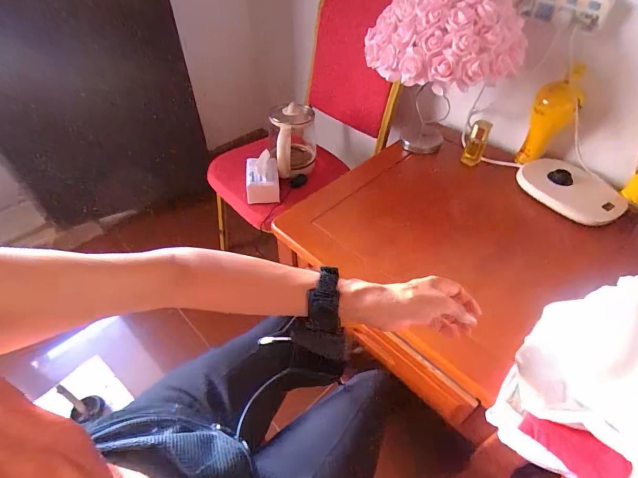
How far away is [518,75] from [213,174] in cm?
85.6

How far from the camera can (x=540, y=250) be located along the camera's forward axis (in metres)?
0.82

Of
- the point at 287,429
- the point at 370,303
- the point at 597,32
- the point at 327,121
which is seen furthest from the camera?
the point at 327,121

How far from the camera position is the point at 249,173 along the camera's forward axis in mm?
992

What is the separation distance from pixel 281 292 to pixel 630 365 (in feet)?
1.26

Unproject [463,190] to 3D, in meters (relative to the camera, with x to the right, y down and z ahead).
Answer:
(0.371, -0.125, 0.919)

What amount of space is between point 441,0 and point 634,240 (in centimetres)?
65.3

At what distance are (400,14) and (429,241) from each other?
53.8 cm

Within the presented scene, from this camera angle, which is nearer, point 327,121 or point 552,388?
point 552,388

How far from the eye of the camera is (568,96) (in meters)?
0.81

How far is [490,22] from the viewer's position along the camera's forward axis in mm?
735

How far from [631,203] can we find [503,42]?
18.17 inches

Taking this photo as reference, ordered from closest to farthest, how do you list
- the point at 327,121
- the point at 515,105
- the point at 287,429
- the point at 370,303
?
the point at 370,303 → the point at 287,429 → the point at 515,105 → the point at 327,121

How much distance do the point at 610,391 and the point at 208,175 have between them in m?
0.99

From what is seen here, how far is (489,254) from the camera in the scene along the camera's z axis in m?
0.88

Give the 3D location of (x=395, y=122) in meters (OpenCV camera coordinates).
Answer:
(0.254, -0.388, 1.187)

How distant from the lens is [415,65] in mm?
728

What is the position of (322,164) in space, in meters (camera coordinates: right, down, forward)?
(0.009, -0.242, 1.155)

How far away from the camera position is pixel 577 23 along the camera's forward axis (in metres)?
0.76

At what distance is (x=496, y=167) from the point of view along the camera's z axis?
0.91m

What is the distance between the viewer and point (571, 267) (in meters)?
0.79

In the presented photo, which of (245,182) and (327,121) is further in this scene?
(327,121)

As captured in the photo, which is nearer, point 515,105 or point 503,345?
point 503,345
